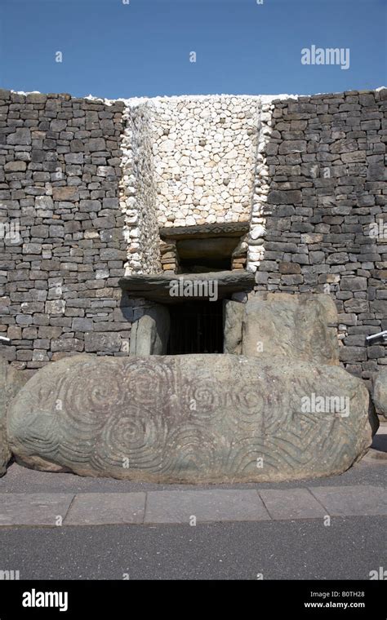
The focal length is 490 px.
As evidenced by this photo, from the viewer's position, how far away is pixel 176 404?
4.07 meters

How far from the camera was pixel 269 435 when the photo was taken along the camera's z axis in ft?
13.1

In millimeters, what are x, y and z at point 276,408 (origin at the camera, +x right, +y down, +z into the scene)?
(692, 821, 4070)

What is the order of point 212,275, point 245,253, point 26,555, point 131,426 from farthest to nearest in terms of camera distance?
1. point 245,253
2. point 212,275
3. point 131,426
4. point 26,555

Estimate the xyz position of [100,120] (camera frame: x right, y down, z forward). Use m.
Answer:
(-1.68, -3.44, 8.84)

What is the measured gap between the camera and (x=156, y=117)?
34.4 feet

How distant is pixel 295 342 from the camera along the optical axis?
789 centimetres

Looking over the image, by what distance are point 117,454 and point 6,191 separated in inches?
250

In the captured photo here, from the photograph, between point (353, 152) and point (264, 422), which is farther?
point (353, 152)

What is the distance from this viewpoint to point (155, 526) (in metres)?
3.13

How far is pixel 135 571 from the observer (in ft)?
8.51

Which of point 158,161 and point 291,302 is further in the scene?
point 158,161

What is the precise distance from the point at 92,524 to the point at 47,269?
241 inches

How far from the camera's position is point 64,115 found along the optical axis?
880 centimetres

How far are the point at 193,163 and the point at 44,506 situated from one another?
8279 millimetres

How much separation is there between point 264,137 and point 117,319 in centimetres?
423

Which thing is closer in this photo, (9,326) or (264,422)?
(264,422)

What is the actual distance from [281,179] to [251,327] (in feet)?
9.26

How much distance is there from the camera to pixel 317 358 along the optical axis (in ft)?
26.0

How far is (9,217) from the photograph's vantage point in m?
8.66

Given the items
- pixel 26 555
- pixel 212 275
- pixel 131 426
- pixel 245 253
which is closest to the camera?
pixel 26 555

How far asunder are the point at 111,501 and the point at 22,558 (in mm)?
869

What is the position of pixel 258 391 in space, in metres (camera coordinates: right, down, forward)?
(0.55, 0.69, 4.15)
